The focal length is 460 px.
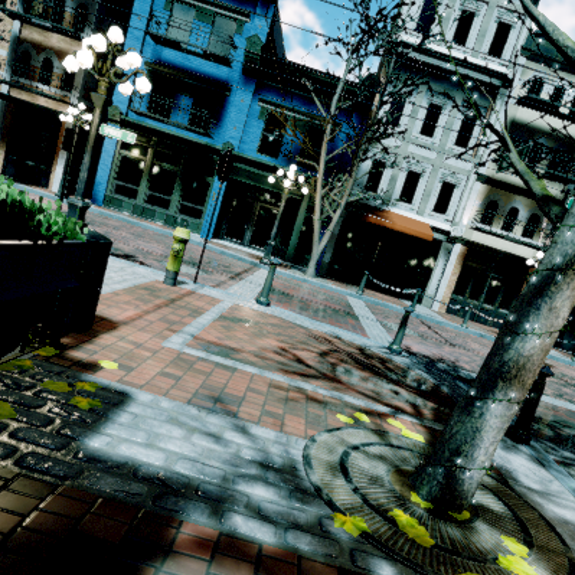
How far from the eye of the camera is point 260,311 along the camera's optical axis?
7.91 m

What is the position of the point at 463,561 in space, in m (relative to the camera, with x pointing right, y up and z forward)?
(0.97, -1.51, 2.42)

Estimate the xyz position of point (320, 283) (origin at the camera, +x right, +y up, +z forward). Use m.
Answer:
(1.19, 0.10, 16.35)

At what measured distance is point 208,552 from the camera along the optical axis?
2002 millimetres

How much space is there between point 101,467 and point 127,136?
6813mm

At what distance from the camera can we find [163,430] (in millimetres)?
2930

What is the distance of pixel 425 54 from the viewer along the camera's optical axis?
19712 mm

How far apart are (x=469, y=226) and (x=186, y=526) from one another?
68.2ft

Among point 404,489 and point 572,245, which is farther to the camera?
point 404,489

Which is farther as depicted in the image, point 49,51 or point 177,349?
point 49,51

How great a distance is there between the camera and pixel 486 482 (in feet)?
11.6

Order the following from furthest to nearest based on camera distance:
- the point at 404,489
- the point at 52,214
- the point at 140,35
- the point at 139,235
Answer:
the point at 140,35
the point at 139,235
the point at 404,489
the point at 52,214

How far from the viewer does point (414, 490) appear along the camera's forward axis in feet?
10.0

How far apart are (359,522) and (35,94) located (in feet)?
77.4

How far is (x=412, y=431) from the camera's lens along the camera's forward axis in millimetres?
4292

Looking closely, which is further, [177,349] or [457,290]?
[457,290]

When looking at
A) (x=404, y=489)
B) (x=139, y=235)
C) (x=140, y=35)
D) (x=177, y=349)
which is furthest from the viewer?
(x=140, y=35)

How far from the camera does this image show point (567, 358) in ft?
55.5

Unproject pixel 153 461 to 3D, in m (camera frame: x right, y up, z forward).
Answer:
(-0.75, -0.98, 2.55)

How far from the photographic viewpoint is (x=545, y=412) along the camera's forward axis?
24.0ft

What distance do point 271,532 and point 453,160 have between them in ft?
67.4

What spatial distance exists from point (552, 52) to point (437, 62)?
488 cm

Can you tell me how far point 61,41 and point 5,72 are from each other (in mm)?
2790
